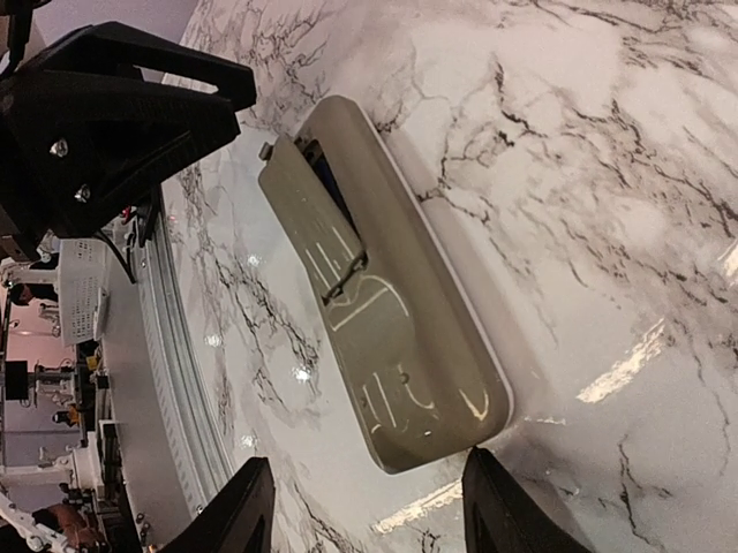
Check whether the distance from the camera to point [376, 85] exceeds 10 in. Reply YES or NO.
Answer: NO
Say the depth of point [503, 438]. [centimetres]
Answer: Looks like 9.8 cm.
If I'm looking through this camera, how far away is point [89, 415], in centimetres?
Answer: It's about 247.2 cm away.
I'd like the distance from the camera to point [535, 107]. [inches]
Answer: Maybe 3.8 in.
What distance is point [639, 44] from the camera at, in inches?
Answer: Depth: 2.9 in.
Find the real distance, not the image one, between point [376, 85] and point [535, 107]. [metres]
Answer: I get 0.071 m.
